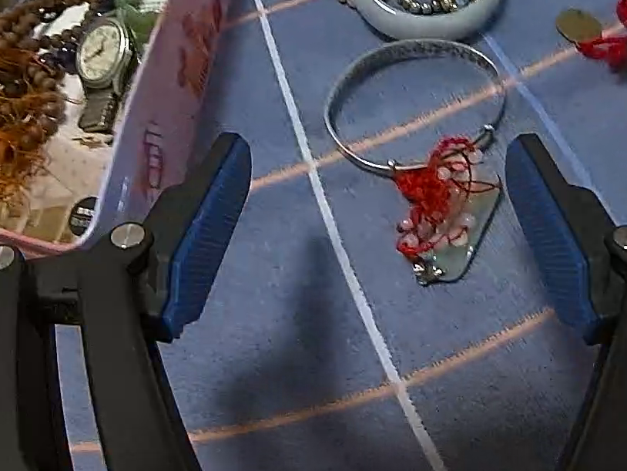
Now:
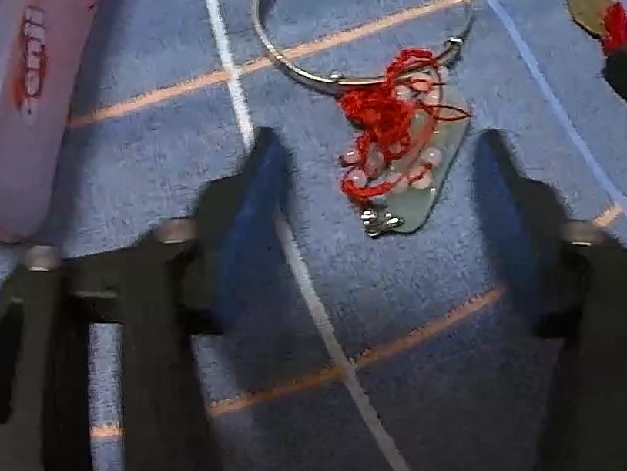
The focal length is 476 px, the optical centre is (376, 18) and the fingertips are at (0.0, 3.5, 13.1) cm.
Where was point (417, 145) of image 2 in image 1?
[454, 213]
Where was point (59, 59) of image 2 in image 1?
[172, 159]
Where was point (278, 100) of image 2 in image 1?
[348, 184]
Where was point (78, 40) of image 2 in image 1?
[186, 143]
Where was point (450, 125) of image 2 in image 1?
[482, 195]
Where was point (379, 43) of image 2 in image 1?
[428, 134]
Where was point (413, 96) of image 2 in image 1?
[451, 175]
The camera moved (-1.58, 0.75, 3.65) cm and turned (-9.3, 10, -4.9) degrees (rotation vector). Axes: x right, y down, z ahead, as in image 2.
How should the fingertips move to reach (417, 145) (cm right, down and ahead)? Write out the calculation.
Match in image 1: (454, 213)
Lens distortion: noticeable, but triangulation still works here
With the camera's turn undone = (454, 213) rotated by (9.3, -10, 4.9) degrees = (356, 128)
Parallax in x = 356 - 417 = -61 px
Pixels from centre = 356 - 376 = -20 px
Depth = (focal length * move right - pixels from centre * move ahead) / parallax = (476 * (-1.58) - (-20) * 3.65) / (-61) = (-752.08 - (-73)) / (-61) = -679.08 / (-61) = 11.1 cm
Right of the camera = (x - centre x) * depth / focal length = (417 - 376) * 11.1 / 476 = 1.0 cm
Down from the camera = (y - centre y) * depth / focal length = (145 - 18) * 11.1 / 476 = 3.0 cm
From the fingertips = (right, down, depth) - fingertips = (1.0, 3.0, 11.1) - (0.0, 3.5, 13.1) = (1.0, -0.5, -2.0) cm
Between the fingers? yes
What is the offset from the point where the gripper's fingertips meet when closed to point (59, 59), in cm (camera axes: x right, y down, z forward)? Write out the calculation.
Match in image 1: (172, 159)
Lens distortion: too large to triangulate
Depth by eye ≈ 11.5 cm
Right of the camera ≈ -9.1 cm
Down from the camera ≈ 1.2 cm
From the fingertips = (right, down, depth) - fingertips = (-9.1, 1.2, 11.5) - (0.0, 3.5, 13.1) = (-9.1, -2.3, -1.6) cm
Between the fingers? no
